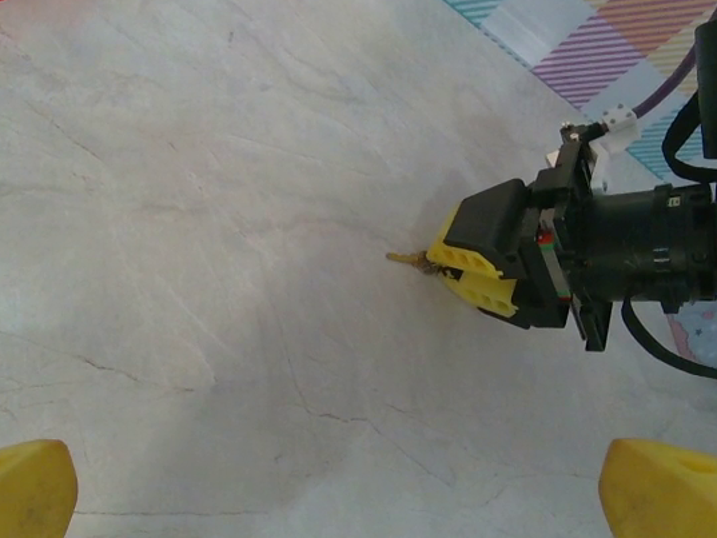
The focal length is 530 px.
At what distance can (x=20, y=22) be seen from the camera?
24.8cm

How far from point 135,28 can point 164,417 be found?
0.22 m

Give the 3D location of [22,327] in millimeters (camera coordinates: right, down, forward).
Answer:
(-129, 23, 193)

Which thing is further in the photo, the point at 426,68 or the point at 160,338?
the point at 426,68

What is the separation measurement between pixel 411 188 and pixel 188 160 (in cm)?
16.4

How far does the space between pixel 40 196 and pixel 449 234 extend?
0.21 m

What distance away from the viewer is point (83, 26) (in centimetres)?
27.0

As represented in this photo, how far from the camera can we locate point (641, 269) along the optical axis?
0.25 meters

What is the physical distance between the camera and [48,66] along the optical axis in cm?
24.8

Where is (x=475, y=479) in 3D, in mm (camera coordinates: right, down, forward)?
(65, 117, 294)

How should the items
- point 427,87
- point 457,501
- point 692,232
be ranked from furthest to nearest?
point 427,87 → point 457,501 → point 692,232

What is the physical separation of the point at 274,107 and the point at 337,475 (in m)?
0.22

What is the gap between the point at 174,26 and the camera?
0.31m

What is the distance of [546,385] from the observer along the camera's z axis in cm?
36.8

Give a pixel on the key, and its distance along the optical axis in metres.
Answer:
(405,258), 0.338 metres

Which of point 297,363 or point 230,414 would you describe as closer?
point 230,414

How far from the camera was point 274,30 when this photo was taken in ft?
1.19

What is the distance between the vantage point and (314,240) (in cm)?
30.0
